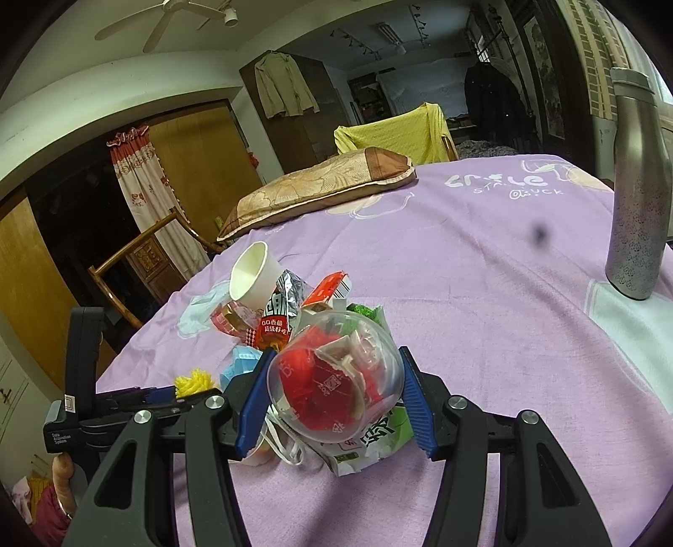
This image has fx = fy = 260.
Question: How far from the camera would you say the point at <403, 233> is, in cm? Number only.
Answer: 37.8

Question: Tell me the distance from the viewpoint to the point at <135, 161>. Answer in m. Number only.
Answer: 1.321

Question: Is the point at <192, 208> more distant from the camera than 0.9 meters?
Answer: yes

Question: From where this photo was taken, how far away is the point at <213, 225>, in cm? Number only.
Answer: 206.5

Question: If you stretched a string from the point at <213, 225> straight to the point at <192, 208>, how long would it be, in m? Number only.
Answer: 0.263

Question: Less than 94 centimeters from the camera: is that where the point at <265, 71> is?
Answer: no

